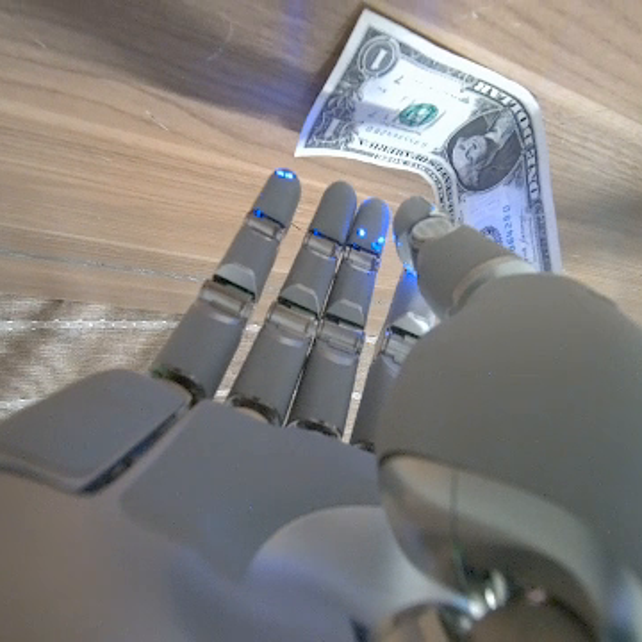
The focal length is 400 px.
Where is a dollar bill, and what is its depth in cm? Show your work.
Pixel: (416, 113)
Edges: (329, 80), (548, 184)
Apparent span = sqrt((548 - 329)**2 + (184 - 80)**2) = 242 px
True span ~ 9.0 cm
Depth = focal length * true span / apparent span = 400 * 9.0 / 242 = 14.9 cm
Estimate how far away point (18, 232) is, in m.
0.330
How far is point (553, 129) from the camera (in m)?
0.165
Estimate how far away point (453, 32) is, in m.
0.125
